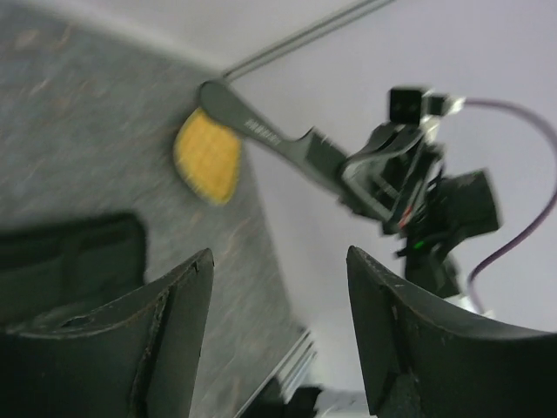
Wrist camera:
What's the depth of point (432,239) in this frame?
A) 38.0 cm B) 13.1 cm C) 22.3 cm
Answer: A
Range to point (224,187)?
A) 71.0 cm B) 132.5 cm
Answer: A
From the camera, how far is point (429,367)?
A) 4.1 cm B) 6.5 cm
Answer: B
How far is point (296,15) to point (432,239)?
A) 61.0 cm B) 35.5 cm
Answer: A
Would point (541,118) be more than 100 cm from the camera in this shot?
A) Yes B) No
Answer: B
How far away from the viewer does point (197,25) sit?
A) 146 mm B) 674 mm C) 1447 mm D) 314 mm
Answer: B
